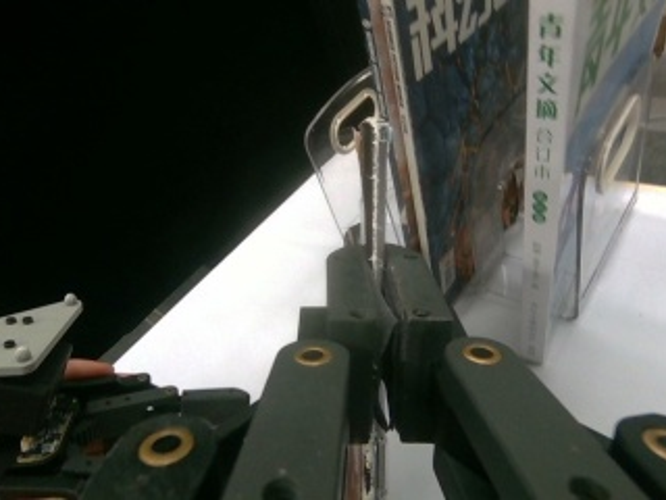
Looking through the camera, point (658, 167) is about 133 cm away.
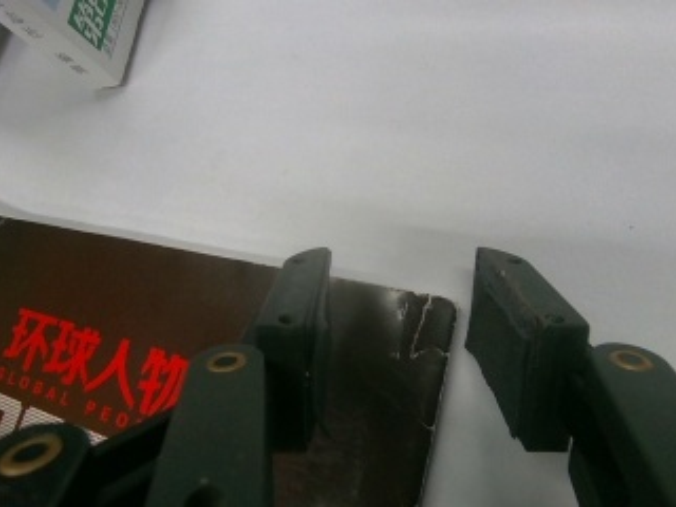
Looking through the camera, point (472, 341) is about 10 cm away.
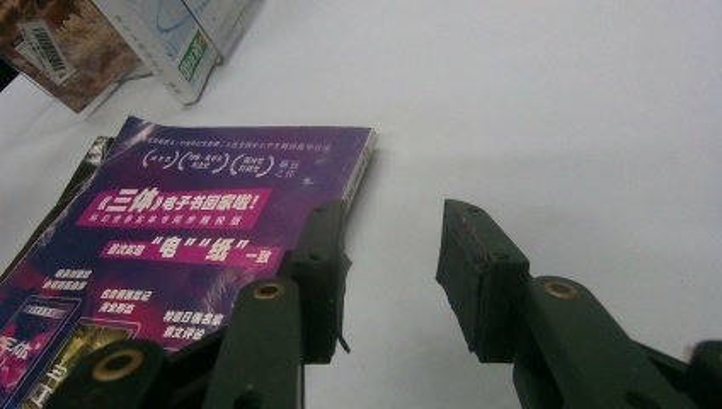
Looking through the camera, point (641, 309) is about 12 cm away.
